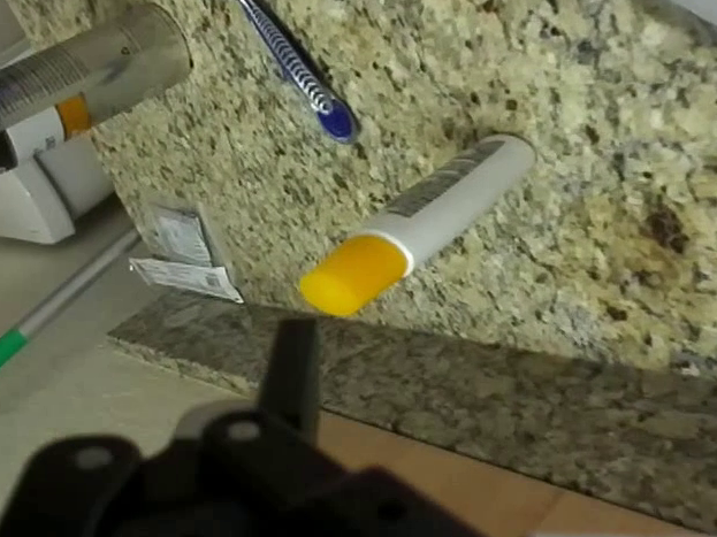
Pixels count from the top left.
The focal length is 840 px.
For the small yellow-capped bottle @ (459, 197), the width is 3.0 cm.
